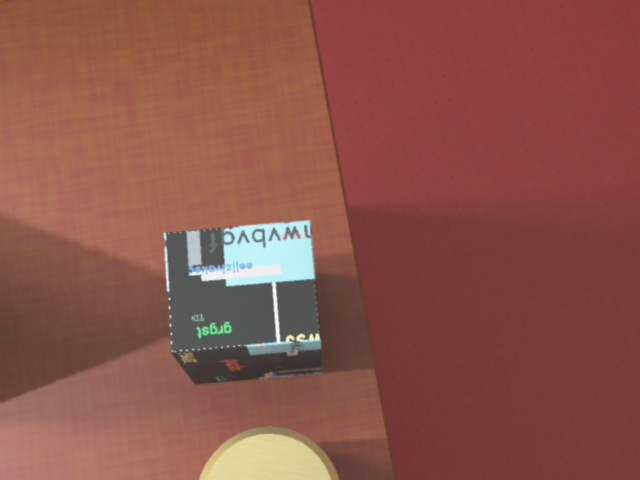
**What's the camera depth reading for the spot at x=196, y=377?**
72.6 centimetres

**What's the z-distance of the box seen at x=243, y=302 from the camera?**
64.2 centimetres

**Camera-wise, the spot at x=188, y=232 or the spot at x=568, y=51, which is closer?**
the spot at x=188, y=232

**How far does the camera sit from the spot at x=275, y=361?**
69.2 centimetres

